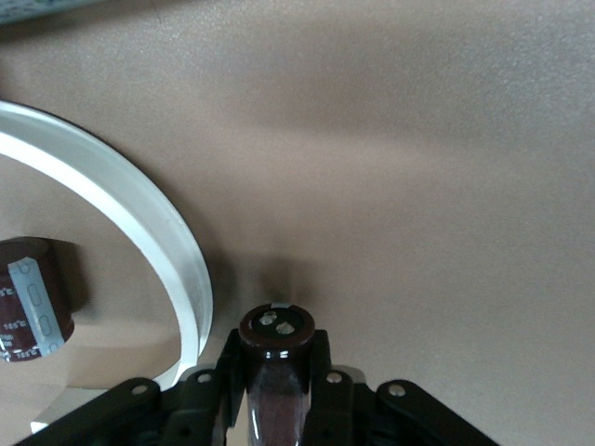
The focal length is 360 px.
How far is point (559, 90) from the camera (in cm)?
11.7
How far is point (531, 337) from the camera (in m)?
0.16
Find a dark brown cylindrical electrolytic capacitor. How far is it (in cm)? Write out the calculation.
Location: (35, 320)
Endpoints: (37, 238), (37, 357)
Apparent span = 357 - 238 = 119 px
Physical span: about 5.1 cm
Distance from the camera = focal length * physical span / apparent span = 360 * 5.1 / 119 = 15.4 cm
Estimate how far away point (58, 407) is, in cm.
19.4
